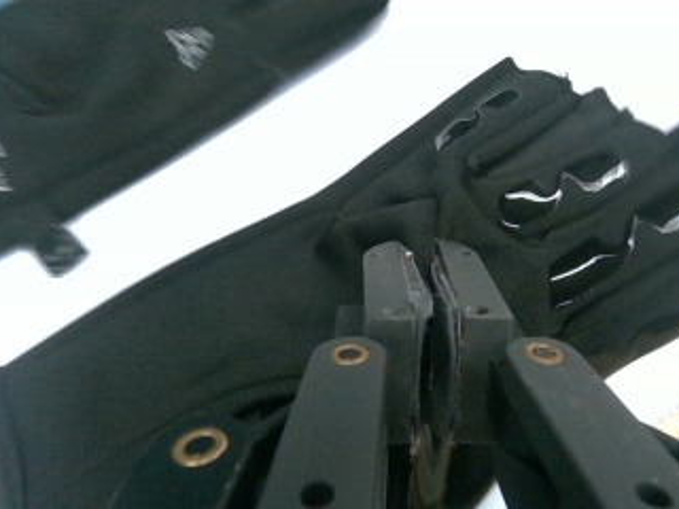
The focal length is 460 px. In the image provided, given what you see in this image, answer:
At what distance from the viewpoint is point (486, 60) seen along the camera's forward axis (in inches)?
6.44

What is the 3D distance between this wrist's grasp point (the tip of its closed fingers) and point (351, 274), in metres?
0.018

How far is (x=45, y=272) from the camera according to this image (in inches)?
5.21

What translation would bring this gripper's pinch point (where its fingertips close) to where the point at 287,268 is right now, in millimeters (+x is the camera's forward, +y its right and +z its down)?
(13, -32, -3)

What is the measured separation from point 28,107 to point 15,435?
0.339ft

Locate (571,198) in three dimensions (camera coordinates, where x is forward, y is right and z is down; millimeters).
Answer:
(122, 64, -16)

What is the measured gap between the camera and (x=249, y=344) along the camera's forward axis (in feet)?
0.376

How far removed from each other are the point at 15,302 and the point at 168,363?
0.207 ft

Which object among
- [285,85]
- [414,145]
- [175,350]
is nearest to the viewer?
[175,350]

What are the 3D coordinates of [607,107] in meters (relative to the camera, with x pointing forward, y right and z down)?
(0.137, 0.084, -0.046)

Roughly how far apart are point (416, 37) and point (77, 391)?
15.5cm

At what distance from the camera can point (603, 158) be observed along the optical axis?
0.416ft

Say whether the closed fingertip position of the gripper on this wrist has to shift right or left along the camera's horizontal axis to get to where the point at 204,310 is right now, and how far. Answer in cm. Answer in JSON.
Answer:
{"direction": "left", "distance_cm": 5.2}

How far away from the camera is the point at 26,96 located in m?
0.156

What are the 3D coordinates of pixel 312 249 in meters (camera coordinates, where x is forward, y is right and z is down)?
(0.126, -0.007, -0.001)

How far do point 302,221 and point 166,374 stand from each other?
51 millimetres

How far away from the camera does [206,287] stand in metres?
0.122

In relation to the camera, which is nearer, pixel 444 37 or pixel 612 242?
pixel 612 242

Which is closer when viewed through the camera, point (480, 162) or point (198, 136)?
point (480, 162)

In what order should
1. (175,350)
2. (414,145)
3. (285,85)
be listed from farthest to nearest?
1. (285,85)
2. (414,145)
3. (175,350)

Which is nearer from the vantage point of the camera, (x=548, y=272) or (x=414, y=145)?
(x=548, y=272)

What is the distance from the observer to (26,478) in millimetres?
101

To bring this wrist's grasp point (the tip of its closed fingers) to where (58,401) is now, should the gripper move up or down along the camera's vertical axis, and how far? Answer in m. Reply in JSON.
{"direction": "down", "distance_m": 0.026}

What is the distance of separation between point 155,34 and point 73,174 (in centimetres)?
5.8

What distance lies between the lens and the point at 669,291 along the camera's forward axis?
0.364 ft

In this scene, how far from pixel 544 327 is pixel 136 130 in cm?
13.3

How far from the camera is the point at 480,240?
4.80 inches
